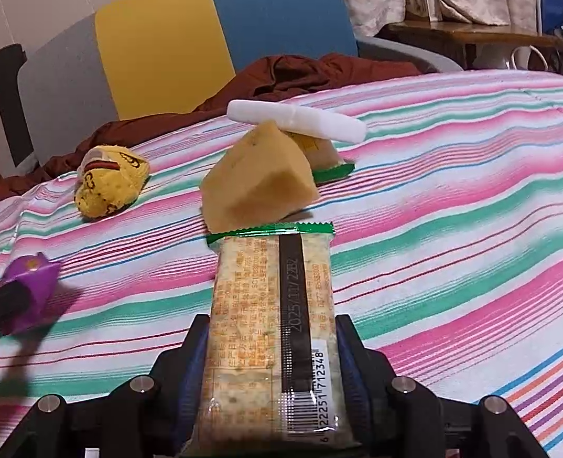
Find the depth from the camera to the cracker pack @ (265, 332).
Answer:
I'd estimate 10.3cm.
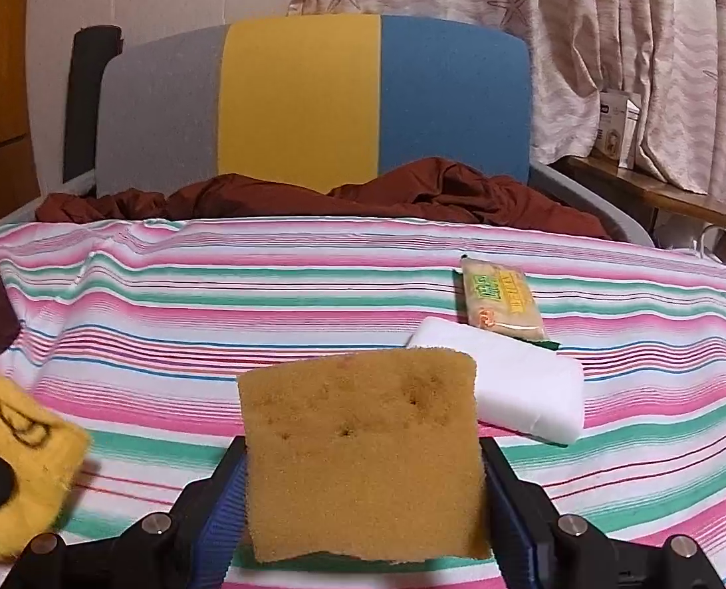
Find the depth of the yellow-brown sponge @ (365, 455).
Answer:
I'd estimate 9.9cm.
